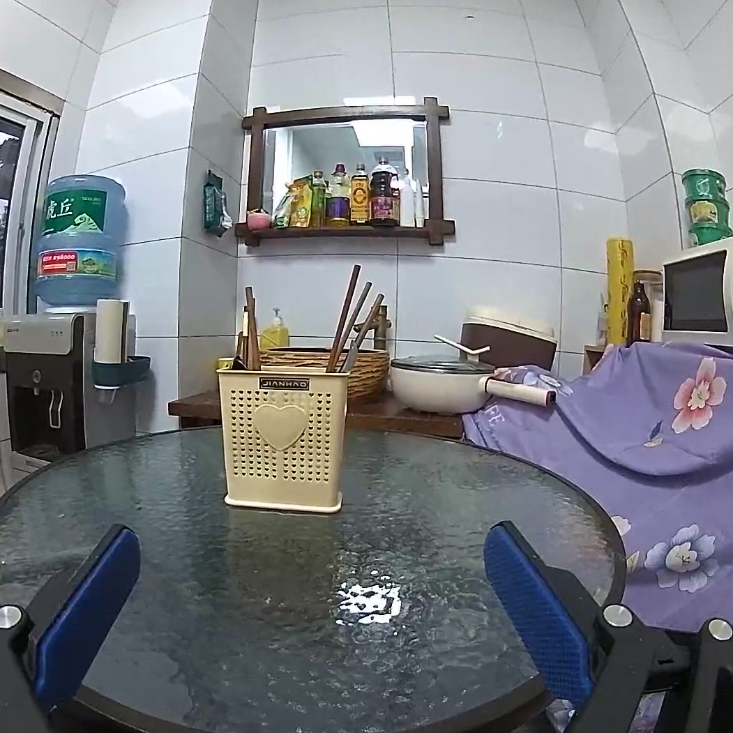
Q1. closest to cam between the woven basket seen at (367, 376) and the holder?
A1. the holder

